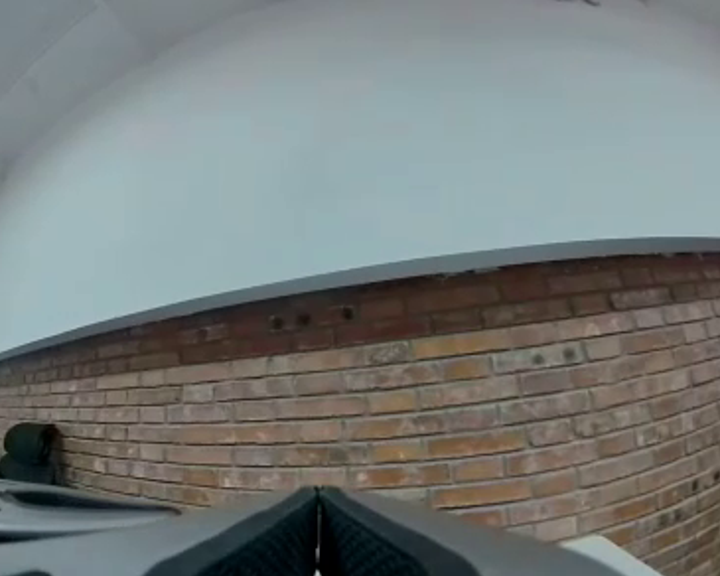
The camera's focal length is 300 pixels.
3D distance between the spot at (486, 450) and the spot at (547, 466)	157 mm
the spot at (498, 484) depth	569 mm
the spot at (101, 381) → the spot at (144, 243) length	546 mm
